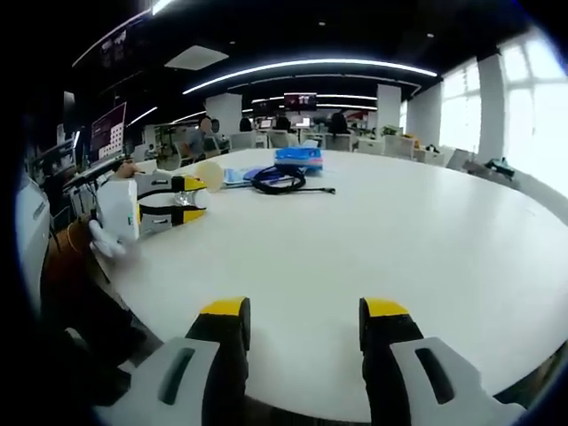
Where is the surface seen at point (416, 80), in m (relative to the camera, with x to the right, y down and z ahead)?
(3.430, -4.005, 3.528)

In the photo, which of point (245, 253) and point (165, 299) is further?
point (245, 253)

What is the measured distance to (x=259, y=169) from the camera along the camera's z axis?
0.504m

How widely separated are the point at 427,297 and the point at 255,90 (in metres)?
6.351

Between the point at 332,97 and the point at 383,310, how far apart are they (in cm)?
637.1

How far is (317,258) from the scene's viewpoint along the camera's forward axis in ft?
0.658

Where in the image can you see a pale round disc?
(211, 173)

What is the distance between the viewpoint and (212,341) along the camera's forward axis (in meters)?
0.061

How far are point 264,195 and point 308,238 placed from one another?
177 mm

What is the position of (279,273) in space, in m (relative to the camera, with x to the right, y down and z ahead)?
(-0.019, 0.055, 0.179)

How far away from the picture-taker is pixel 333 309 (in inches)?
5.50

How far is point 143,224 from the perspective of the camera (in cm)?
21.5

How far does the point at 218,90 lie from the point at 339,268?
643.9 cm

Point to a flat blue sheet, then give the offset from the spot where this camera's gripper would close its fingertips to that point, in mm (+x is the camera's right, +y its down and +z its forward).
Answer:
[243,174], offset (-161, -174, 361)

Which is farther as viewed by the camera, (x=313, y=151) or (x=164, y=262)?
(x=313, y=151)

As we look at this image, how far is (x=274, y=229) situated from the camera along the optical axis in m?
0.256

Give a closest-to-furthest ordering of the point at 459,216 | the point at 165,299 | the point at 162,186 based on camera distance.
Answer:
the point at 165,299
the point at 162,186
the point at 459,216

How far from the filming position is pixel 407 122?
5035 millimetres

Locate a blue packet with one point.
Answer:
[298,158]

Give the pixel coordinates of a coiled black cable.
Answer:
(280, 182)

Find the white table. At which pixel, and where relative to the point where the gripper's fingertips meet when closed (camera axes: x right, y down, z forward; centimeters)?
(417, 231), offset (17.1, -3.5, 12.0)

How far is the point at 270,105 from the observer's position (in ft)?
13.848
